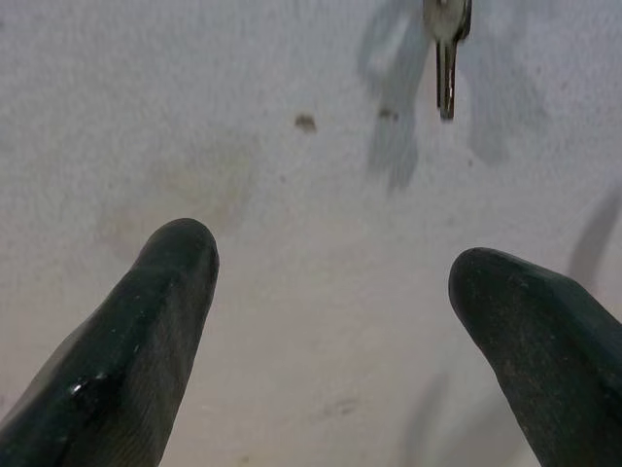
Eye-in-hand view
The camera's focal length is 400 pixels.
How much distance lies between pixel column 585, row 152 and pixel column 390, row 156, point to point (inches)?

Roughly 3.7 inches.

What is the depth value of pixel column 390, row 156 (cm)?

Roughly 16.4 centimeters.

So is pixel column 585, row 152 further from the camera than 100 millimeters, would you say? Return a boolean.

True

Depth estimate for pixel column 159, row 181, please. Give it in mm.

Roughly 152 millimeters.

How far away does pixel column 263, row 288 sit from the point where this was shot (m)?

Roughly 0.189 meters.

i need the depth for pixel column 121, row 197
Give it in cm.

Roughly 15.3 centimeters.

